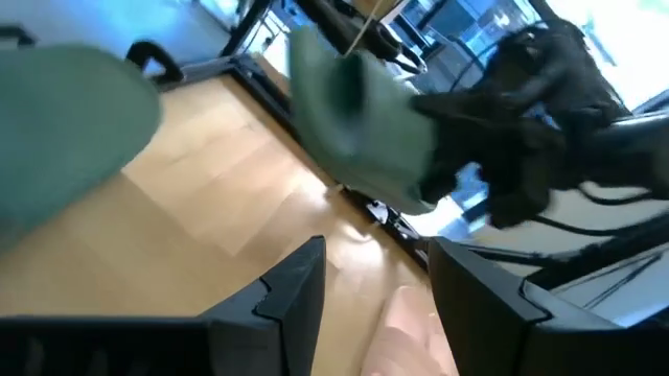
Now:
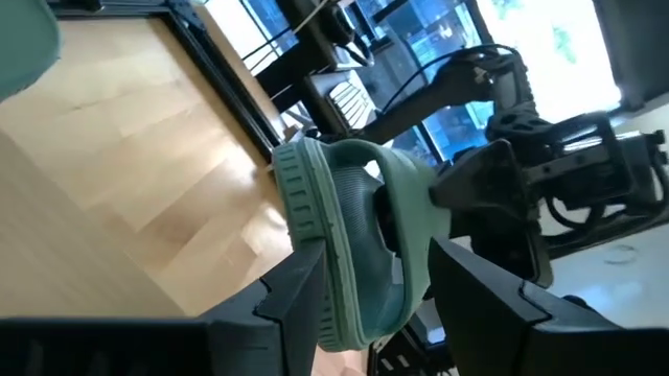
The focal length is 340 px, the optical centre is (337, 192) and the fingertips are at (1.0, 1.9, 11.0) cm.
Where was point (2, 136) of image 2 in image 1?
[136, 186]
